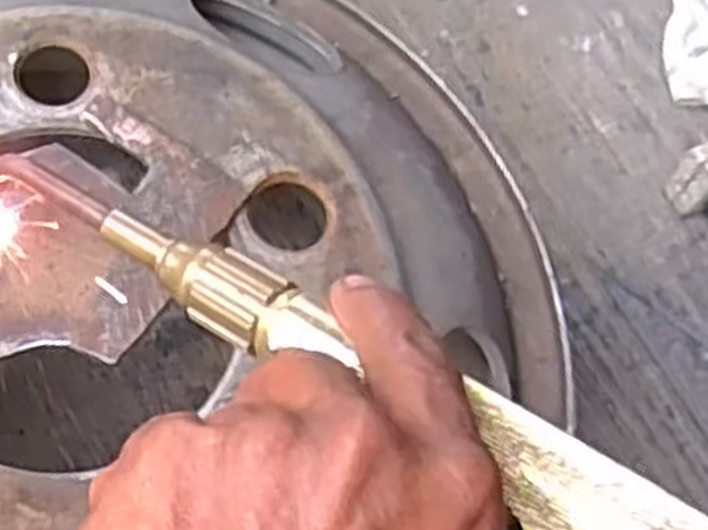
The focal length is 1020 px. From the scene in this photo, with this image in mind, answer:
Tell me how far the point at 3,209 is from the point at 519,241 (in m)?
0.24

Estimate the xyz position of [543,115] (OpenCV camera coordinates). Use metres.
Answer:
(0.119, -0.101, 0.749)

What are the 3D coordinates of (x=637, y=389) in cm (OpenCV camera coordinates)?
(15.9, 7.4, 68.5)

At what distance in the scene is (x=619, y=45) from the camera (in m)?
0.78

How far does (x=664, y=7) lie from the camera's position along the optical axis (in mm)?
793

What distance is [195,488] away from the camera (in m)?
0.21

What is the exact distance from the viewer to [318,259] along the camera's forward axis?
43.1 centimetres

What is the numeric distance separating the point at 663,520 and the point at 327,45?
1.034 feet

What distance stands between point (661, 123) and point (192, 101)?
41.2cm

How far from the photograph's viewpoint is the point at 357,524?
204 millimetres

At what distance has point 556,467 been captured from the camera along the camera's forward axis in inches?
10.42

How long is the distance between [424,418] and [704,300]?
52.1 centimetres

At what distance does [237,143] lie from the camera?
0.45m

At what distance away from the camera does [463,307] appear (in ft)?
1.51

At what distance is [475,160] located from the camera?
20.35 inches

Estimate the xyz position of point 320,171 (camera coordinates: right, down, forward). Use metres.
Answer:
(-0.016, -0.040, 0.450)
